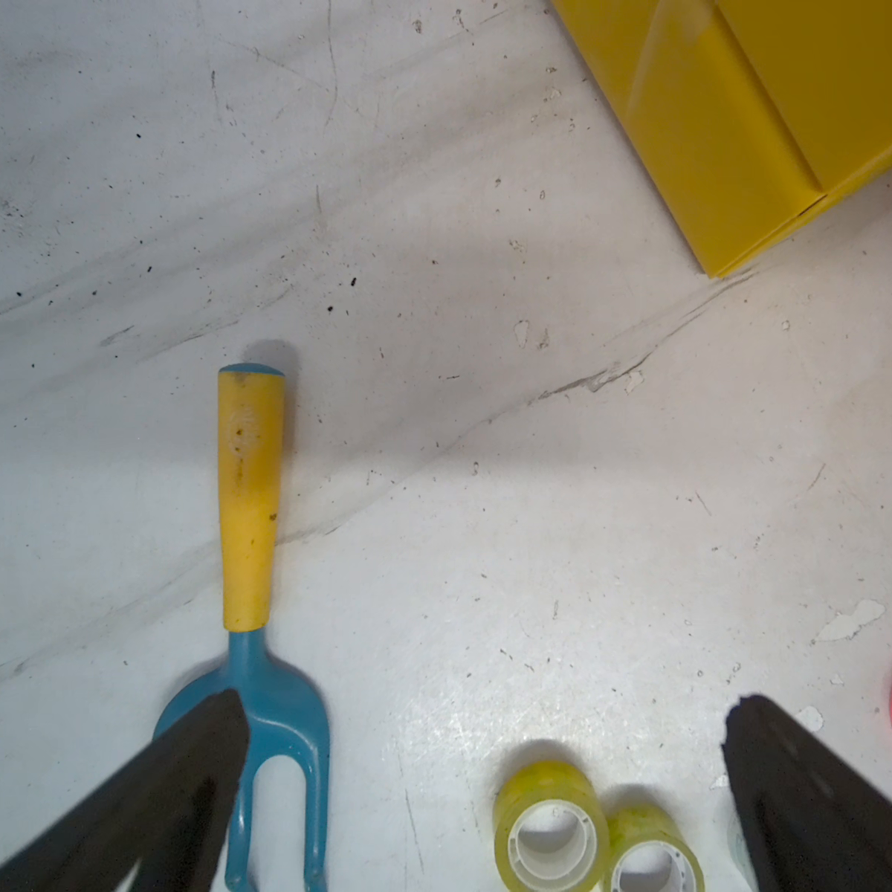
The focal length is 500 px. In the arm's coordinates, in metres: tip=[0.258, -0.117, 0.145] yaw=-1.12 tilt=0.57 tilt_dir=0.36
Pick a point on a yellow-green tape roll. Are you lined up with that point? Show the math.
Yellow-green tape roll: at (650, 850)
Where the gripper would land: (477, 591)
Error right in the image ≈ 0.076 m
Error up in the image ≈ -0.106 m
Image right, in the arm's axes = (cos(yaw), sin(yaw)) = (cos(-1.12), sin(-1.12)) = (0.436, -0.900)
Image up, in the arm's axes = (-sin(yaw), cos(yaw)) = (0.900, 0.436)
Move = error right × image right + error up × image up = 0.076 × (0.436, -0.900) + (-0.106) × (0.900, 0.436) = (-0.062, -0.115) m
Target = tip + move = (0.258, -0.117) + (-0.062, -0.115) = (0.196, -0.232) m
Length of the move = √((-0.062)² + (-0.115)²) = 0.131 m
Lined up (within 0.02 m)? 0.131 ≥ 0.02, so no
